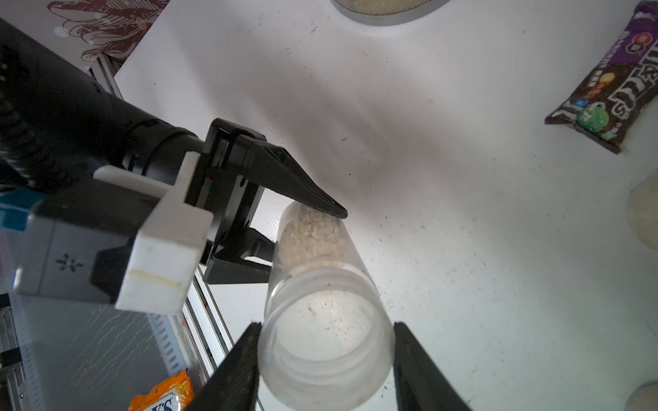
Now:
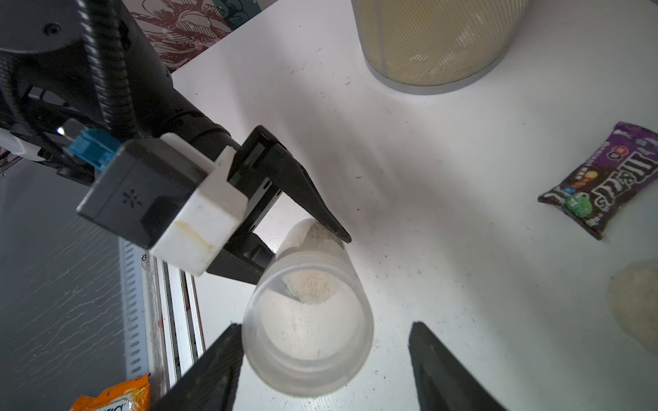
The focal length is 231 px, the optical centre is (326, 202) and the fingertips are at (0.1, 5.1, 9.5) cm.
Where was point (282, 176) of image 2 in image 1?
[255, 169]
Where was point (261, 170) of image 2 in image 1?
[230, 170]
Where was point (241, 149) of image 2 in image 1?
[205, 151]
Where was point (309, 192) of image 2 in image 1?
[289, 179]
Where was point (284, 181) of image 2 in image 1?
[258, 173]
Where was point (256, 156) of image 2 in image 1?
[223, 154]
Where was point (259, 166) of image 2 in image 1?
[227, 165]
